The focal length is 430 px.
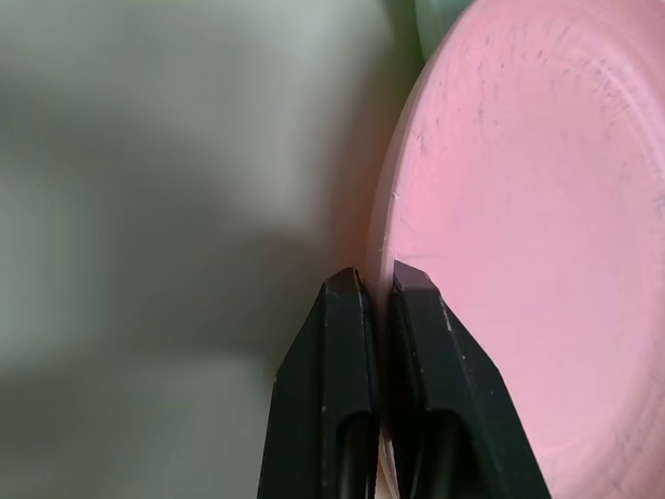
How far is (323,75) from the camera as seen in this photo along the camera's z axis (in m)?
0.121

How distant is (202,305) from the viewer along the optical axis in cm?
9.4

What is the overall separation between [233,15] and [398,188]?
64mm

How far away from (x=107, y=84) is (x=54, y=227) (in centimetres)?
3.2

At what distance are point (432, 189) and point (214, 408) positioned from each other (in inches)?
3.07

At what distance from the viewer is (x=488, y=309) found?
130 millimetres

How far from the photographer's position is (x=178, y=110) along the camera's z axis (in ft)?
0.313

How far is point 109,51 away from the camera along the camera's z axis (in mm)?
89

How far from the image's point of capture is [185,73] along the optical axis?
0.097 m

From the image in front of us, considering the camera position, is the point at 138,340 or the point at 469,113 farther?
the point at 469,113

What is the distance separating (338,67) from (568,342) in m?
0.123

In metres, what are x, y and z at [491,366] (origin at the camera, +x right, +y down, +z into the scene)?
(0.025, 0.019, 0.068)

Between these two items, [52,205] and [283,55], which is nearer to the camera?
[52,205]

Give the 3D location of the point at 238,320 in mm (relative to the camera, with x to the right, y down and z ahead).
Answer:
(-22, 16, 97)

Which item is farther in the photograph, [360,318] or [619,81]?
[619,81]

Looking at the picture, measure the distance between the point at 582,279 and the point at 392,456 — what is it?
0.116 meters

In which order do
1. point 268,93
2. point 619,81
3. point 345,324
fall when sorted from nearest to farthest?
point 345,324 < point 268,93 < point 619,81

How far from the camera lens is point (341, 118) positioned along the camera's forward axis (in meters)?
0.124

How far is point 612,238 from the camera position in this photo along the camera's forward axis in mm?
170

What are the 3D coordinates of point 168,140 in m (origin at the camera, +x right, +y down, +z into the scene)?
(-0.036, -0.024, 0.093)

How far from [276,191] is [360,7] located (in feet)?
0.232

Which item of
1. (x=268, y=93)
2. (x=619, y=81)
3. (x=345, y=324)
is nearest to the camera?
(x=345, y=324)

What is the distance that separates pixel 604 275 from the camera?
0.545 ft
